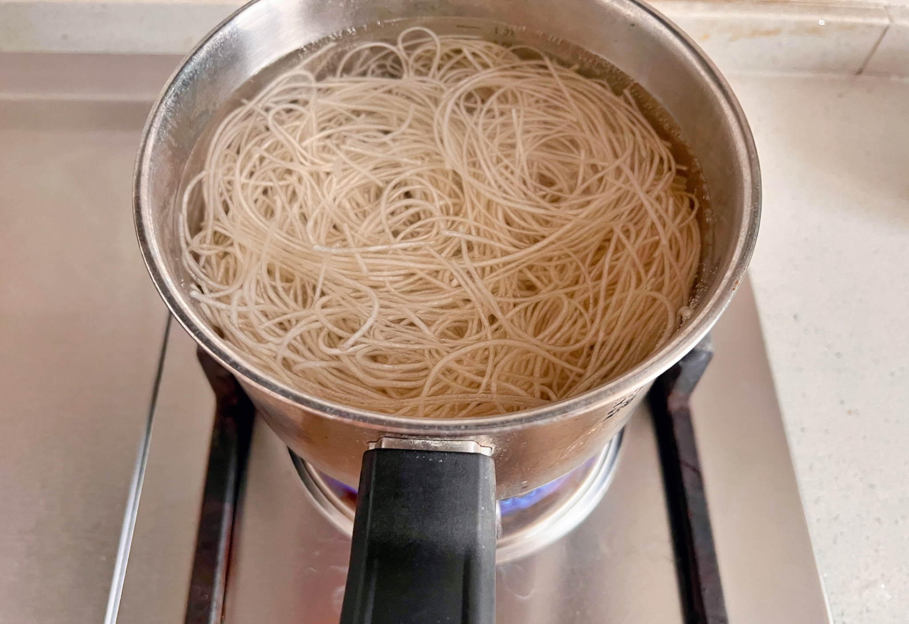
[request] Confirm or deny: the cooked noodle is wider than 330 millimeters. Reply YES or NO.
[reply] NO
